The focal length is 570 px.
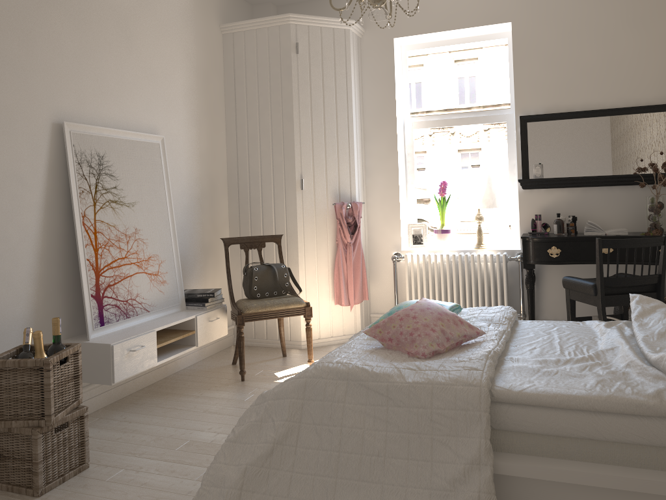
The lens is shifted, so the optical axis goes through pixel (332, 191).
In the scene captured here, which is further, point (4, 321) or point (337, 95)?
point (337, 95)

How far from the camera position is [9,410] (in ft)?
7.63

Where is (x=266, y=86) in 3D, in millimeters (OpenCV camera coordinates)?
(-521, -830, 4532)

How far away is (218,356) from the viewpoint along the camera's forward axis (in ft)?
14.1

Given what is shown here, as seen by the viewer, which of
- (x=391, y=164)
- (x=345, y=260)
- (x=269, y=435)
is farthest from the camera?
(x=391, y=164)

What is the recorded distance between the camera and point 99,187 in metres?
3.25

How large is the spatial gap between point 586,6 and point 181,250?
349 cm

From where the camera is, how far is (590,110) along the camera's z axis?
428cm

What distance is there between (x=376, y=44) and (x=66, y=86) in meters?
2.62

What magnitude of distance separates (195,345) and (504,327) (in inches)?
76.8

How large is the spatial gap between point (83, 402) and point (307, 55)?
2.86 metres

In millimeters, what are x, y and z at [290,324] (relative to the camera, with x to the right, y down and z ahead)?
(-331, 1027, 4457)

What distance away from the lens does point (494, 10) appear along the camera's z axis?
4.54 m

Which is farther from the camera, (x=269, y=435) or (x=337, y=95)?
(x=337, y=95)

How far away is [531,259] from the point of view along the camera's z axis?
13.4ft

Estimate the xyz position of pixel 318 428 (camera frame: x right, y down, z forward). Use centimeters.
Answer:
(-5, 84, 206)

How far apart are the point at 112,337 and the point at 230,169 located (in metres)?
1.88

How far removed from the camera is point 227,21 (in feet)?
15.6

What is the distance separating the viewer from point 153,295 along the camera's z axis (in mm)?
3529

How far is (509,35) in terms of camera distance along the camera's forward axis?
4758mm

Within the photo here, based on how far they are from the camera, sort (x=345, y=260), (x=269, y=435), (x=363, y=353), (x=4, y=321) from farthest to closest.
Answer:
(x=345, y=260) > (x=4, y=321) > (x=363, y=353) > (x=269, y=435)

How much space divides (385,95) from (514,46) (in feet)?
3.58
